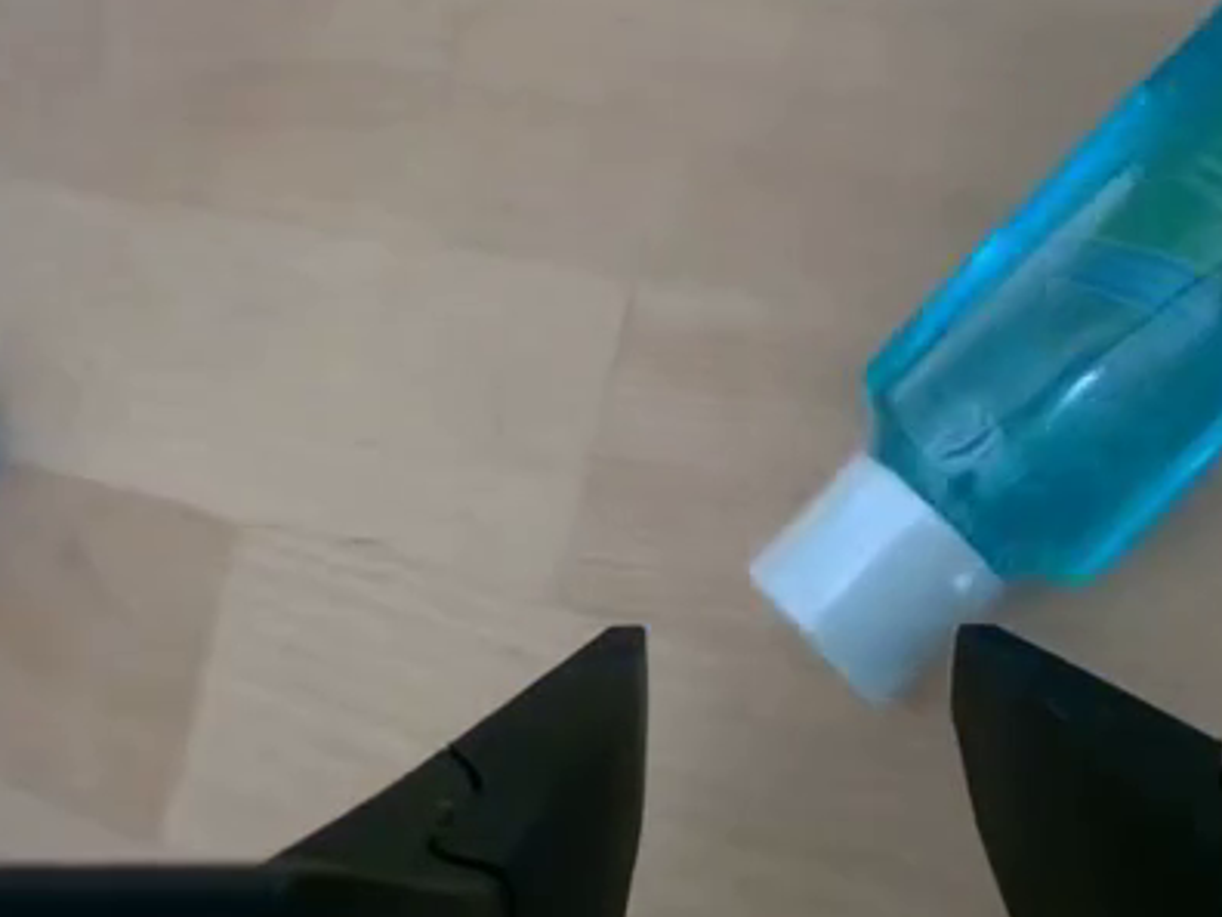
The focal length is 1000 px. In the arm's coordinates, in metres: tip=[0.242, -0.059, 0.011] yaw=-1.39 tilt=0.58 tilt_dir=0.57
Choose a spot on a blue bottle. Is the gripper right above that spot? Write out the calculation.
Blue bottle: pixel (1164, 334)
Going straight down, the gripper lands at: (814, 662)
Gap right in the picture ≈ 0.040 m
Gap up in the picture ≈ 0.035 m
Picture right, in the arm's axes = (cos(yaw), sin(yaw)) = (cos(-1.39), sin(-1.39)) = (0.180, -0.984)
Picture up, in the arm's axes = (-sin(yaw), cos(yaw)) = (0.984, 0.180)
Move = gap right × picture right + gap up × picture up = 0.040 × (0.180, -0.984) + 0.035 × (0.984, 0.180) = (0.042, -0.033) m
New position = tip + move = (0.242, -0.059) + (0.042, -0.033) = (0.284, -0.092) m
Distance to move = √(0.042² + (-0.033)²) = 0.053 m
Lined up (within 0.02 m)? 0.053 ≥ 0.02, so no
